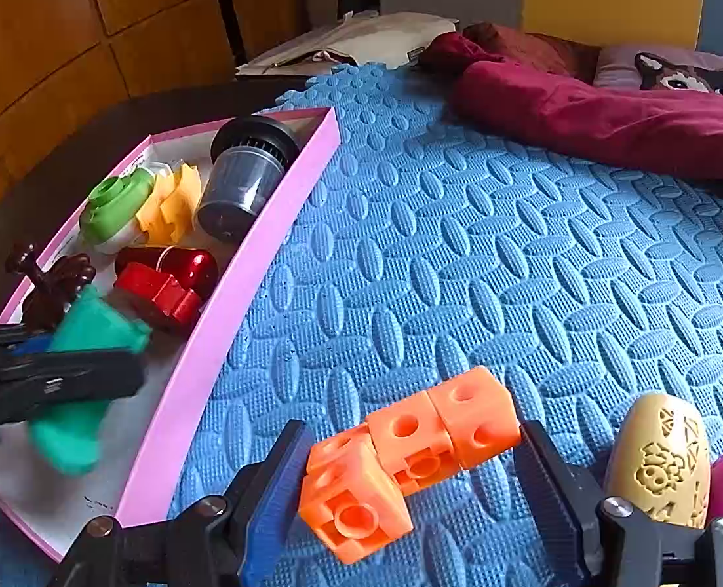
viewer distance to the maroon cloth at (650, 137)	8 in.
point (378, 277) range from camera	8 in.
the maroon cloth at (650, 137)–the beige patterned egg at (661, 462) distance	9 in.
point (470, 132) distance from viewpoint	11 in.
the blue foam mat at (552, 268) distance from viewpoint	7 in.
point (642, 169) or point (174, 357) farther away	Point (642, 169).
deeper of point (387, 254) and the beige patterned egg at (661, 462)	Point (387, 254).
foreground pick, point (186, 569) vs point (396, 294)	Point (186, 569).
